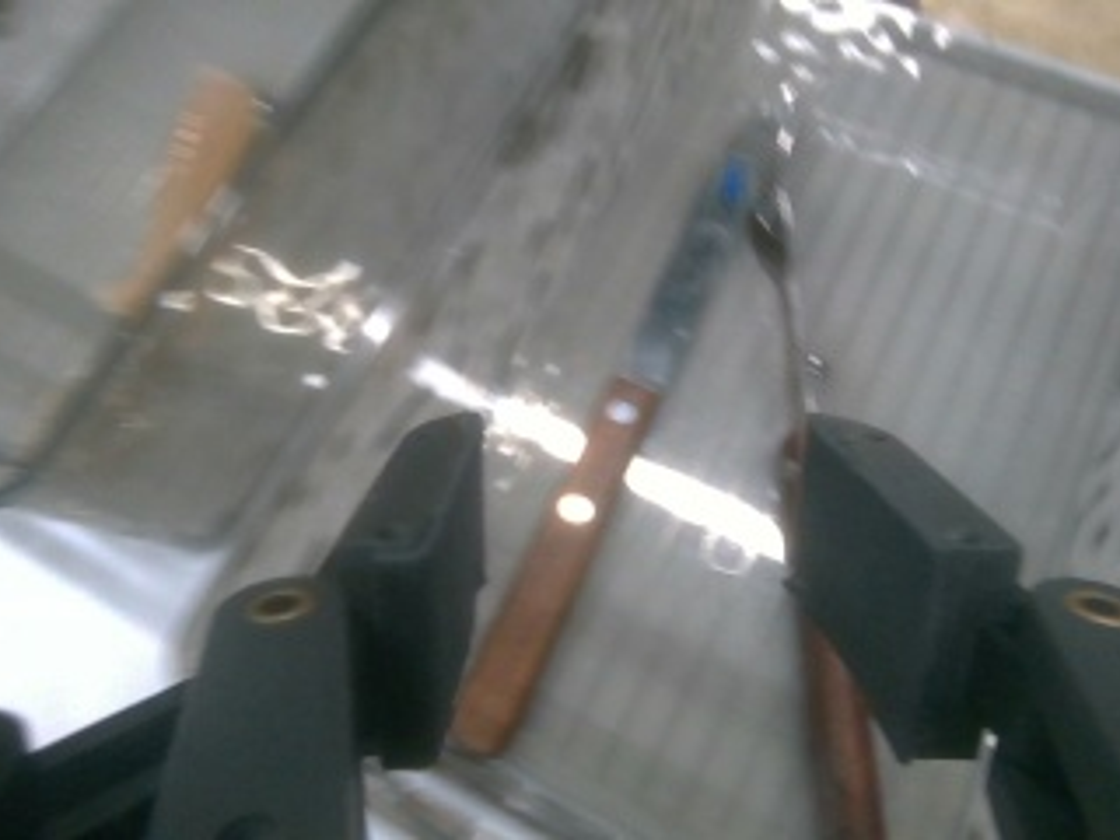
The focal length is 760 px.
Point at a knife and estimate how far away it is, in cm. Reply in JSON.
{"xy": [519, 638], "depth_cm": 18.4}
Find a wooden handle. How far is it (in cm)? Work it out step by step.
Position in the image: (498, 687)
Endpoints: (470, 752), (636, 385)
Apparent span = √((636 - 470)² + (752 - 385)²) = 403 px
Physical span ≈ 10.0 cm
Distance = focal length × physical span / apparent span = 760 × 10.0 / 403 = 18.9 cm
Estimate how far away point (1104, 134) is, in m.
0.225
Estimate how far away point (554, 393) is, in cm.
21.2
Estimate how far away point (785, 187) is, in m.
0.227
